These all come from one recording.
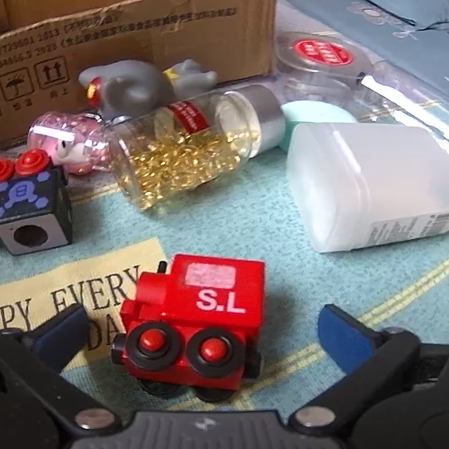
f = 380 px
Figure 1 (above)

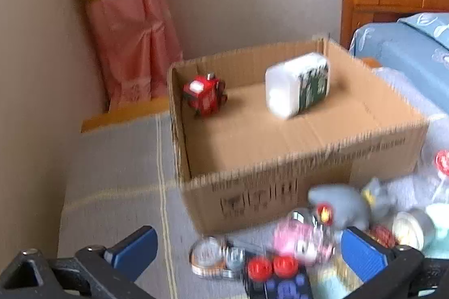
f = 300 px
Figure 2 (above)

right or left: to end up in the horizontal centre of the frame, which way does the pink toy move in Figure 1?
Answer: right
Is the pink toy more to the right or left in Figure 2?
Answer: right
